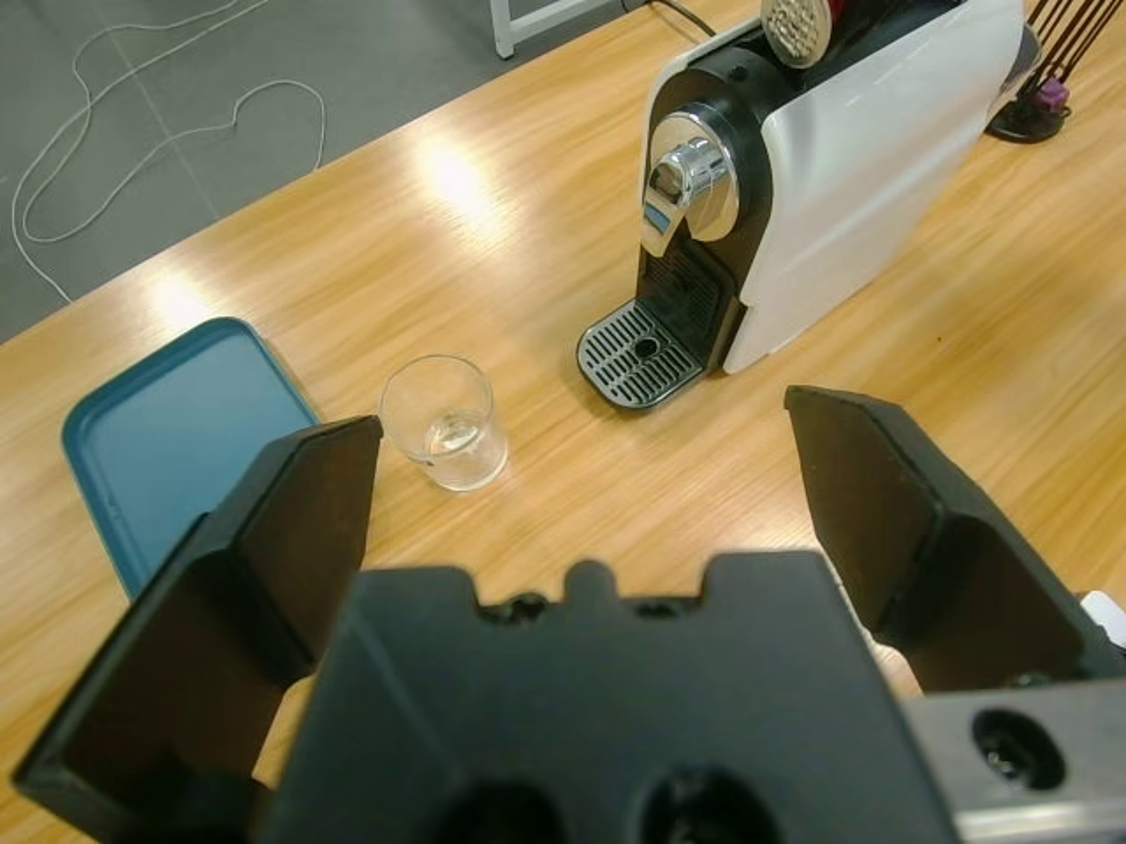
Is the round metal drip grille at [630, 359]'s width bigger than 19 centimetres?
=> No
Which of the two, the white coffee machine or the round metal drip grille at [630, 359], is further from the camera?
=> The round metal drip grille
How far does the teal plastic tray at [159, 443] sit from the round metal drip grille at [630, 359], in centimeters? No need to be exact. Don't use digits.
=> Thirty-eight centimetres
